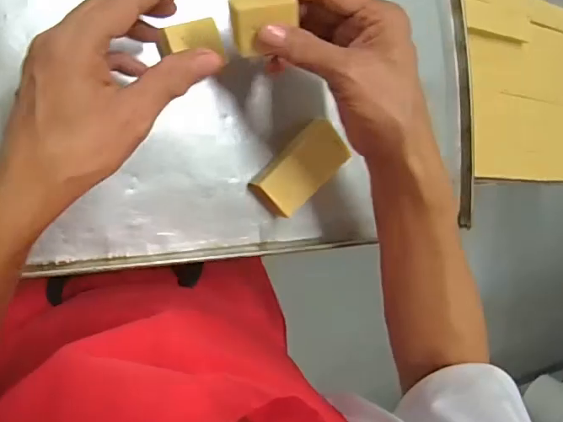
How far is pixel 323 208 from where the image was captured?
44.6cm

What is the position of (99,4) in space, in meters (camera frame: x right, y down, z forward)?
(-0.094, -0.118, 0.261)

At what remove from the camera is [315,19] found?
1.162 ft

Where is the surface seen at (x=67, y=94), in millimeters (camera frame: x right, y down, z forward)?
(-104, -60, 240)

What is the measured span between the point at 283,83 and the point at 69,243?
0.208 m

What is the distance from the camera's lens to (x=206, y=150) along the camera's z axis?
395 millimetres

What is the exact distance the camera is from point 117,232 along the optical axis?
37.7cm

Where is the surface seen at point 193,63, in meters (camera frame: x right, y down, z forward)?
(-0.045, -0.081, 0.275)

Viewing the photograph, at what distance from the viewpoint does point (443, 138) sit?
0.494 m

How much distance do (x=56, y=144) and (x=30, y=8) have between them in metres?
0.156

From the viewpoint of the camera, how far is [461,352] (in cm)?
38.5

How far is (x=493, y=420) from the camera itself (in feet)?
1.068

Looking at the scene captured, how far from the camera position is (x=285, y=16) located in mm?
310

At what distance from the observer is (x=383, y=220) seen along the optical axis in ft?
1.251
